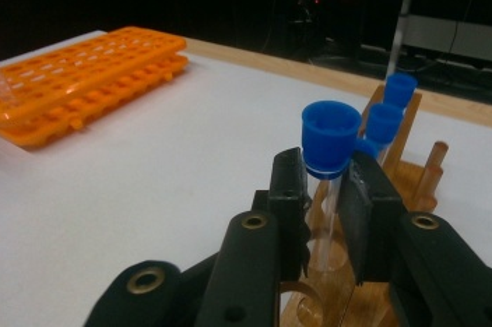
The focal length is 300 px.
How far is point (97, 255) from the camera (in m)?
0.224
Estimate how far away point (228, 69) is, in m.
0.469
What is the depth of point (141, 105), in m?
0.387
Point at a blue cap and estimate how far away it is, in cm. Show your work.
Position in the image: (331, 120)
Edges: (331, 101), (331, 178)
Size in the image = 178 - 101 = 77 px
Actual size ≈ 2.1 cm
Distance from the camera = focal length * actual size / size in the image = 300 * 2.1 / 77 = 8.2 cm
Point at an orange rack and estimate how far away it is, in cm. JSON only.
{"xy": [70, 84], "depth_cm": 32.9}
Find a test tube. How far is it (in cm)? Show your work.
Position in the image: (385, 113)
Edges: (367, 126), (392, 137)
Size in the image = sqrt((392 - 367)^2 + (137 - 126)^2) = 27 px
Actual size ≈ 1.3 cm
Distance from the camera = focal length * actual size / size in the image = 300 * 1.3 / 27 = 14.4 cm
